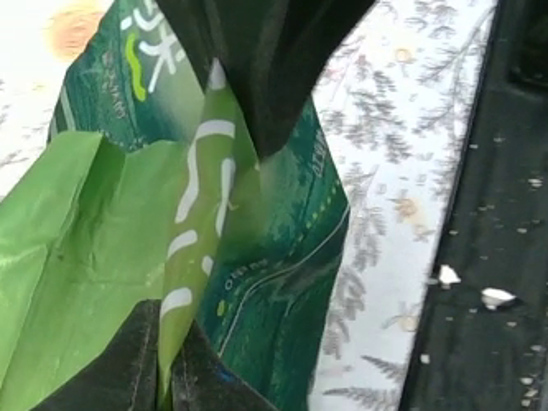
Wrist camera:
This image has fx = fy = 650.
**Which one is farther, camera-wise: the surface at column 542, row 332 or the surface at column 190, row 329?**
surface at column 542, row 332

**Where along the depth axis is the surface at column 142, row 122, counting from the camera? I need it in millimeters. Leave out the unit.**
190

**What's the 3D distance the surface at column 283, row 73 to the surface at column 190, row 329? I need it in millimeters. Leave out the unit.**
53

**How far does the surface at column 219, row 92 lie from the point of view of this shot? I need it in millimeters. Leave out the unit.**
130

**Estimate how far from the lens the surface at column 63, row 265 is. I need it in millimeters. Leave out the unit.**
159

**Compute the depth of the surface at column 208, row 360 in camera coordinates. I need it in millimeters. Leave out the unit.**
103

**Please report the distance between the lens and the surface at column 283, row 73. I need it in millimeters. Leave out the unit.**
130

